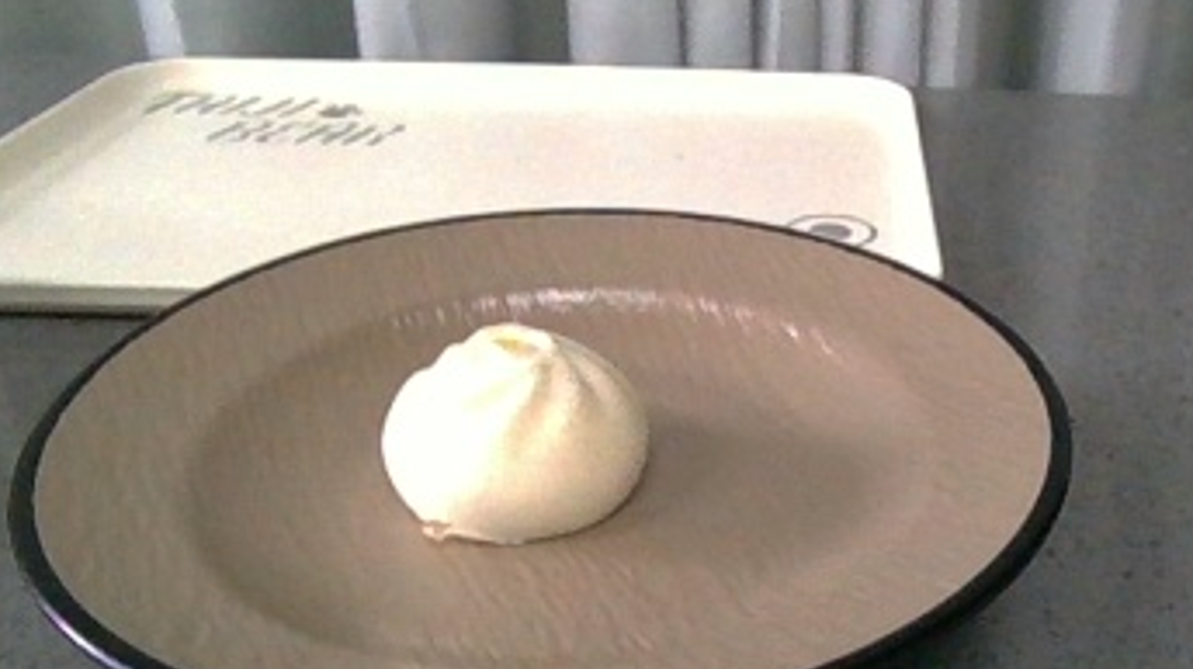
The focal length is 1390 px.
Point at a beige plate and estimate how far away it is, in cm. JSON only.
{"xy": [858, 462], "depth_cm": 32.4}
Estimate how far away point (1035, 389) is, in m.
0.317
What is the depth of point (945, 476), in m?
0.301
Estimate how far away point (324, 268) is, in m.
0.360
